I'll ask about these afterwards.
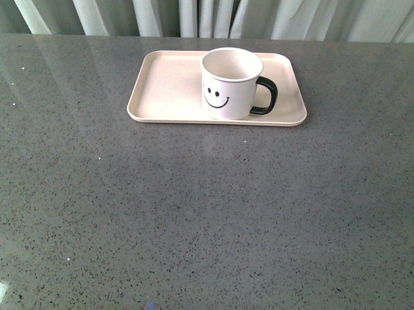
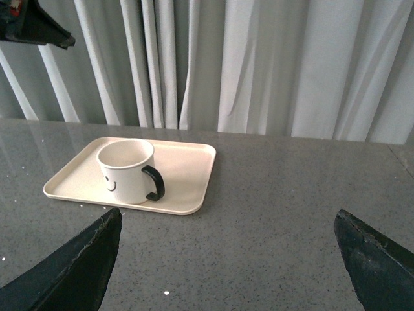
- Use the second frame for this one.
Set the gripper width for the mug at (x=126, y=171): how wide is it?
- Around 8.0 cm across.
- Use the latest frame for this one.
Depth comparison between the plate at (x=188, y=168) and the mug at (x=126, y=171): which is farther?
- The plate.
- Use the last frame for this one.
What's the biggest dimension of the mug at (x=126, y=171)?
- Maybe 12.0 cm.
